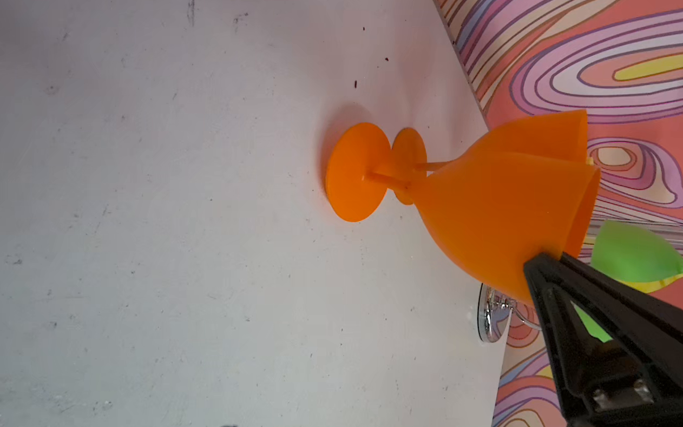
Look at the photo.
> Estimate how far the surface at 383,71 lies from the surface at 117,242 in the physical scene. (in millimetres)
approx 249 mm
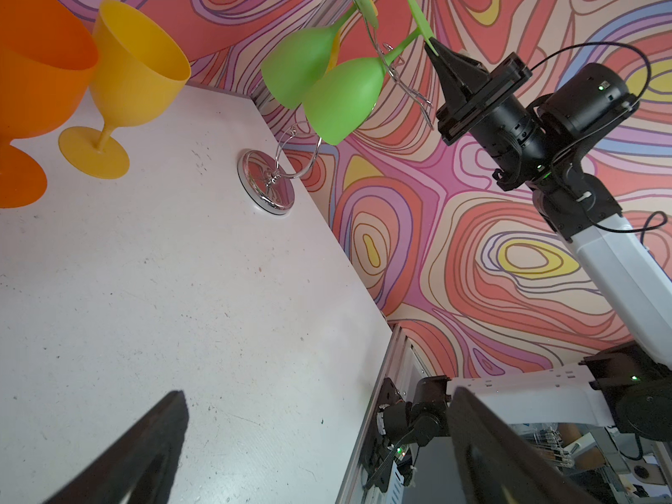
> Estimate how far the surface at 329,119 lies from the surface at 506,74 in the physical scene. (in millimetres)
approx 209 mm
